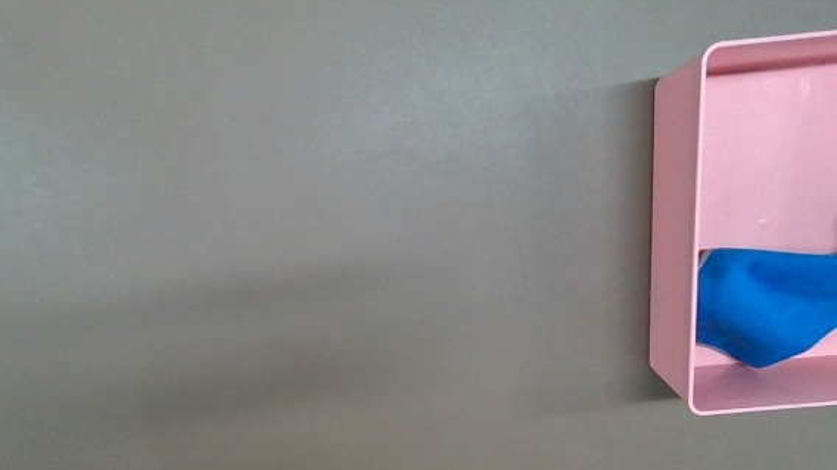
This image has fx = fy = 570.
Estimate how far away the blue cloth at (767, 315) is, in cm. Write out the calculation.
Physical span: about 11.7 cm
Edges: (767, 251), (767, 366)
Span in the image = 366 - 251 = 115 px
Depth = focal length * physical span / span in the image = 570 * 11.7 / 115 = 58.0 cm
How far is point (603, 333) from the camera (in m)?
0.609
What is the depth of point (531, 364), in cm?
61.9
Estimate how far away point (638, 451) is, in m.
0.639
